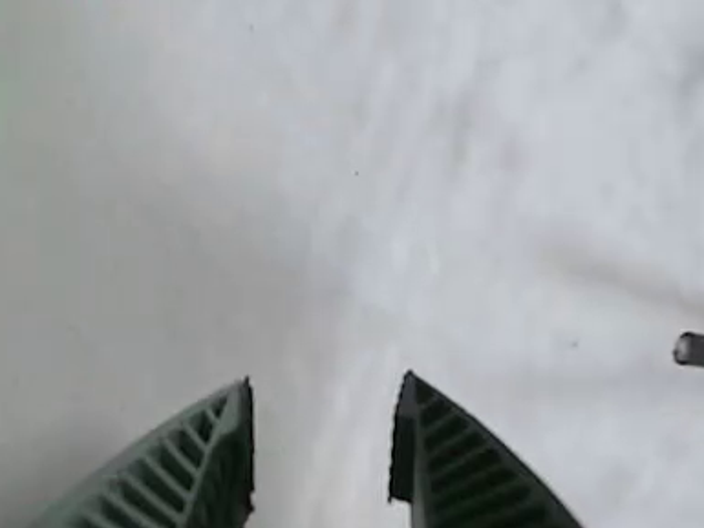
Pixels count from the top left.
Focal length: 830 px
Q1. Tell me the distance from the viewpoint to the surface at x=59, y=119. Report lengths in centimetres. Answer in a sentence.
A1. From the lens, the surface at x=59, y=119 is about 15.4cm away.

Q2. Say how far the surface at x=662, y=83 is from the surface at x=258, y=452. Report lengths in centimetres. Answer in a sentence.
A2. In the real scene, the surface at x=662, y=83 and the surface at x=258, y=452 are separated by 9.6cm, point to point.

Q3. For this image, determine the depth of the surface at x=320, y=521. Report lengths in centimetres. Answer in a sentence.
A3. The z-distance from the camera to the surface at x=320, y=521 is 15.5cm.

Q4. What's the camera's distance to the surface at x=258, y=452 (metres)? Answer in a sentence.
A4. Relative to the camera, the surface at x=258, y=452 sits at a depth of 0.155m.

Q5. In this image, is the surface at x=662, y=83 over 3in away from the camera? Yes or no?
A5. yes

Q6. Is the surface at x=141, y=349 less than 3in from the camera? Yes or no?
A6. no

